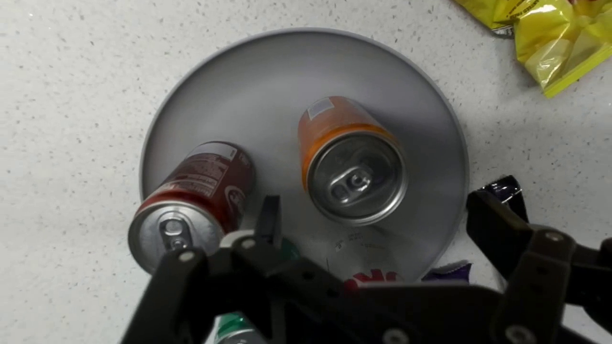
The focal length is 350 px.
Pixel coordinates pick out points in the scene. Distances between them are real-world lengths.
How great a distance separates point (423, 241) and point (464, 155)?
3.37 inches

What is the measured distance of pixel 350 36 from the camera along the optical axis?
0.804 feet

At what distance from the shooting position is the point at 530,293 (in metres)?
0.09

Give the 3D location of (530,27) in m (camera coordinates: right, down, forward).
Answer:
(0.146, -0.095, 0.231)

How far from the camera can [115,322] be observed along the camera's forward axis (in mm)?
346

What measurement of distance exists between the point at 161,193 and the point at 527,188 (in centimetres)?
29.4

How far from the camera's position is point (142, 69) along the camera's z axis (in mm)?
254

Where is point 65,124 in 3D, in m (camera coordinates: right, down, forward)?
(-0.185, -0.036, 0.268)

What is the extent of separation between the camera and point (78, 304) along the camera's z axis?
0.34m

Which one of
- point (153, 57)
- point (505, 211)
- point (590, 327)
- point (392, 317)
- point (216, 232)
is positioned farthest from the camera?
point (590, 327)

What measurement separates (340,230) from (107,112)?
0.689ft

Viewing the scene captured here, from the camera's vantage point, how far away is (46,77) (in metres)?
0.25

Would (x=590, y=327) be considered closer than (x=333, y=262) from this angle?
No

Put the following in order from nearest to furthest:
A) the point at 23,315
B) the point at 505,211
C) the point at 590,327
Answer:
1. the point at 505,211
2. the point at 23,315
3. the point at 590,327

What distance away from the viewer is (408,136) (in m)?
0.28

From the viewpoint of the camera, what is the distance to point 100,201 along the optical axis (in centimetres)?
29.4

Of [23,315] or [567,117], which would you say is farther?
[23,315]

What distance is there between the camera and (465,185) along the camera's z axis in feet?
0.96

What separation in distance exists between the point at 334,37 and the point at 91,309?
335 millimetres

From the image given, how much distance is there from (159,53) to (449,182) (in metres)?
0.25

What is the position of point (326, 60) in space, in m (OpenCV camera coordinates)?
(0.013, -0.081, 0.254)

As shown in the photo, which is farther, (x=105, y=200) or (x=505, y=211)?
(x=105, y=200)

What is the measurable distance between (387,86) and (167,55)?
0.16 meters
